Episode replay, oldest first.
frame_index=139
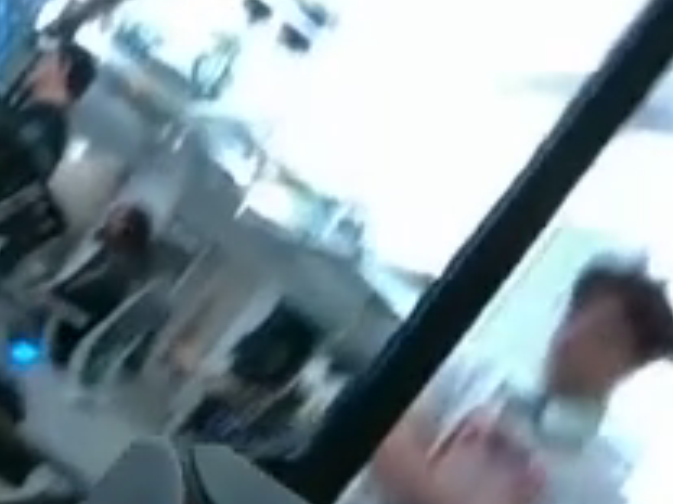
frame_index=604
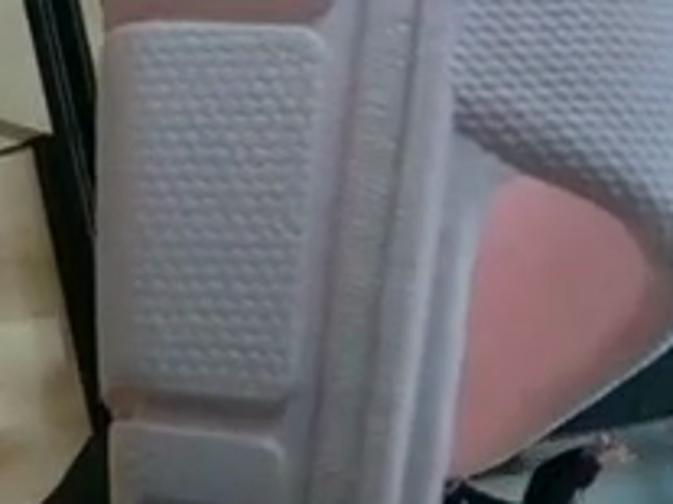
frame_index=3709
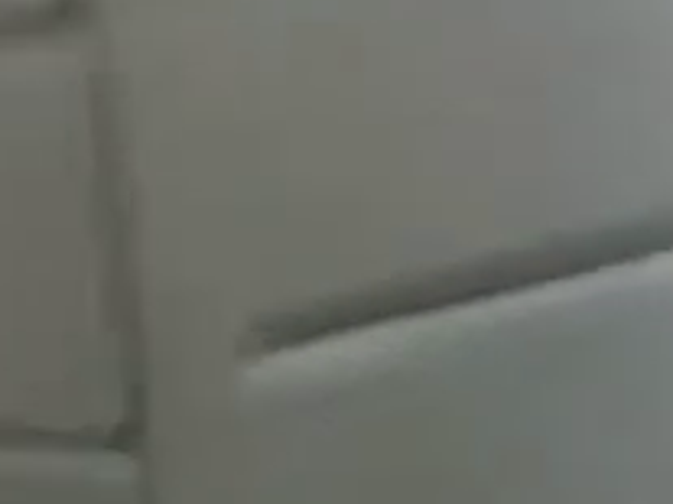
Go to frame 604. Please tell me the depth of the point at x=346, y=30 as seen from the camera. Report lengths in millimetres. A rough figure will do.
The distance between the lens and the point at x=346, y=30 is 64 millimetres.
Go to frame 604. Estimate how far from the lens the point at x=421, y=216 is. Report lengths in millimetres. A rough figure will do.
The range from the camera to the point at x=421, y=216 is 64 millimetres.
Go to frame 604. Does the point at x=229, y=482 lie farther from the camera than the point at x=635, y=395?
No
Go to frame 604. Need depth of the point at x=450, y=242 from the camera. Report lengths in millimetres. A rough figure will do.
The point at x=450, y=242 lies at roughly 66 millimetres from the camera.
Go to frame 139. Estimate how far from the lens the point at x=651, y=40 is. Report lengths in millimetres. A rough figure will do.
The range from the camera to the point at x=651, y=40 is 818 millimetres.
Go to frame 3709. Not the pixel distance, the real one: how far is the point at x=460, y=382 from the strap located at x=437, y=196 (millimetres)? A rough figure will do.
The straight-line distance between the point at x=460, y=382 and the strap located at x=437, y=196 is 12 millimetres.
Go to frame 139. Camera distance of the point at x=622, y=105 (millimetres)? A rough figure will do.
The z-distance from the camera to the point at x=622, y=105 is 821 millimetres.
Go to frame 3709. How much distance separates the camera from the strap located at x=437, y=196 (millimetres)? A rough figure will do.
The camera's distance to the strap located at x=437, y=196 comes out to 68 millimetres.
